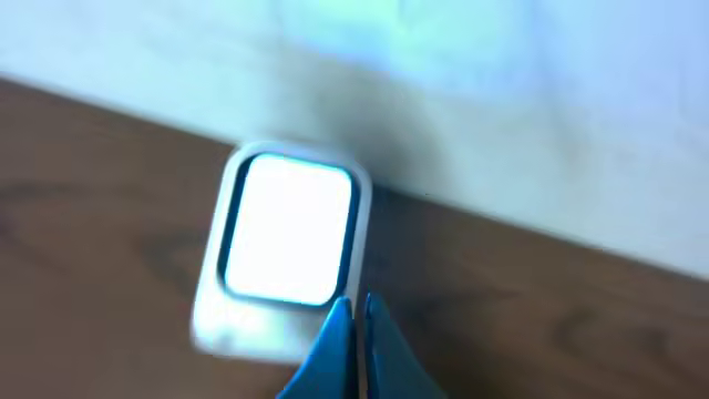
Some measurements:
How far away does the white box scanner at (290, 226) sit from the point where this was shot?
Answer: 207 mm
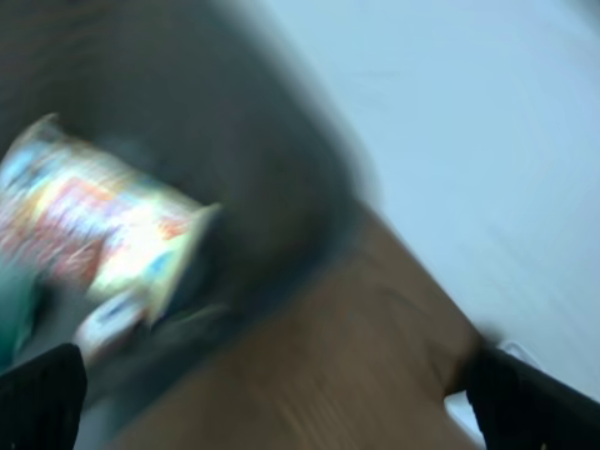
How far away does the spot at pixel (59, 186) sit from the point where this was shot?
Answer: 382 mm
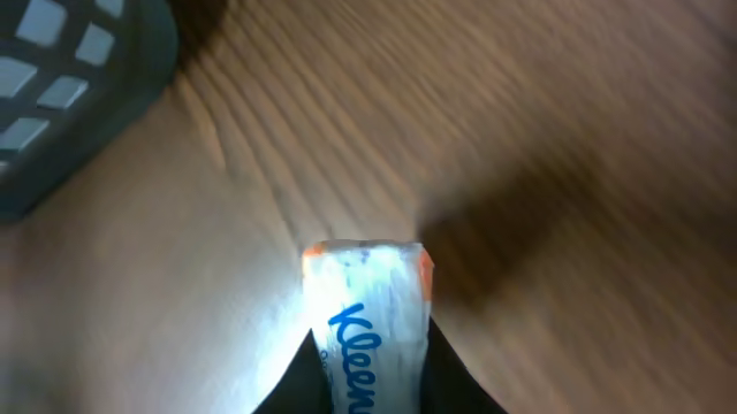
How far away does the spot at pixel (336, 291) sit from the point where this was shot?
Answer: 67 mm
